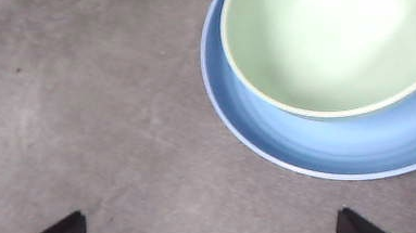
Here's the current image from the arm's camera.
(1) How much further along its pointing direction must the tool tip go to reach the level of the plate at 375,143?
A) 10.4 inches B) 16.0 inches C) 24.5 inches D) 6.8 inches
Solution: D
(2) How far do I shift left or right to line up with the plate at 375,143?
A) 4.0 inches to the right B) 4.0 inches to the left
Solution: A
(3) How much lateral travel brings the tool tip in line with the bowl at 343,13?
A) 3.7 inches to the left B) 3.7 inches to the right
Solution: B
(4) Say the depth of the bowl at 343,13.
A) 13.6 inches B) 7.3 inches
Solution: A
